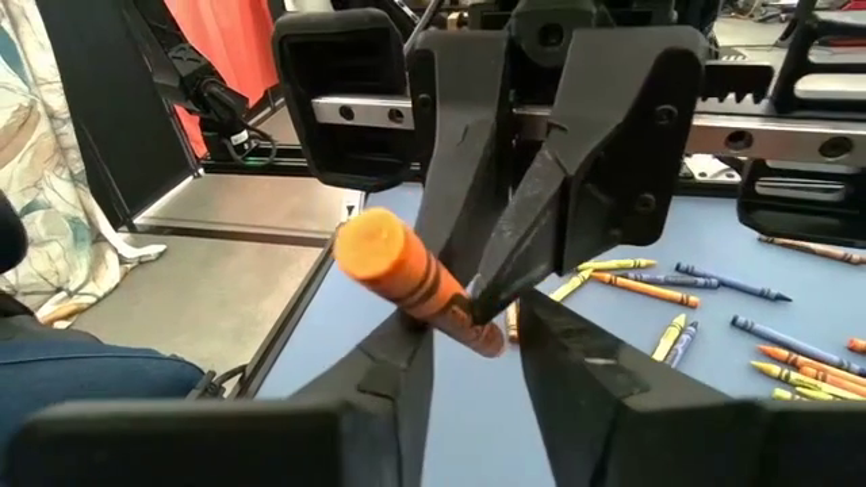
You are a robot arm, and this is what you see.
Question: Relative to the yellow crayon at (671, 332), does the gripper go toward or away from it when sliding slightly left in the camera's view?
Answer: away from

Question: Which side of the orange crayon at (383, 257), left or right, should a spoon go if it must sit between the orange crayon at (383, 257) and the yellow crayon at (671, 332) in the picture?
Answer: right

